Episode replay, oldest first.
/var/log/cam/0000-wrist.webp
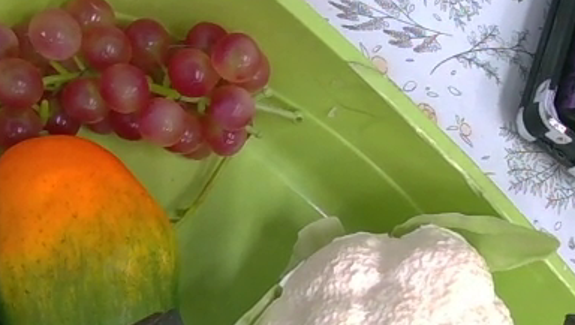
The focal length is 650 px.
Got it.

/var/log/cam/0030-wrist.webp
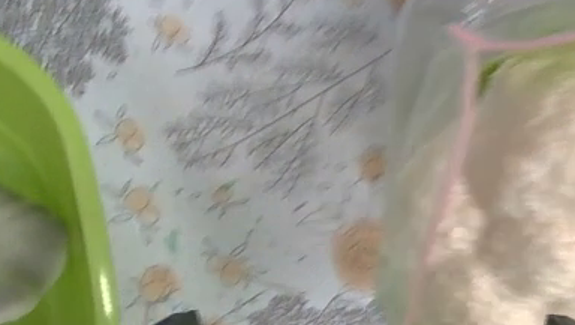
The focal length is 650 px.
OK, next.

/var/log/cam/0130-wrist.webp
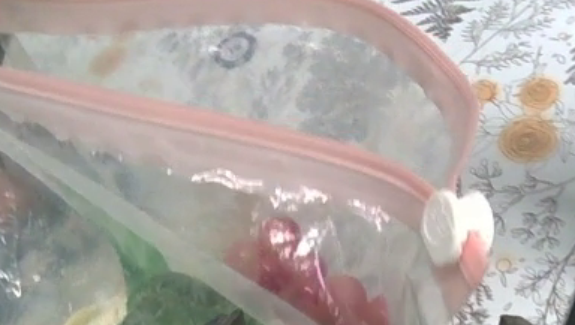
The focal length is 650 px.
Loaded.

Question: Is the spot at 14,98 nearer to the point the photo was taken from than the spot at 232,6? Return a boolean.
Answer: true

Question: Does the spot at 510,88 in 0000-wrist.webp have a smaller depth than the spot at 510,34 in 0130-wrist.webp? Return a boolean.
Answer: true

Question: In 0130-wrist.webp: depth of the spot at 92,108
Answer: about 17.4 cm

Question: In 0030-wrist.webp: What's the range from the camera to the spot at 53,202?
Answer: about 31.2 cm

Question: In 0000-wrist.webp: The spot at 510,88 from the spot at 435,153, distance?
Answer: about 15.6 cm

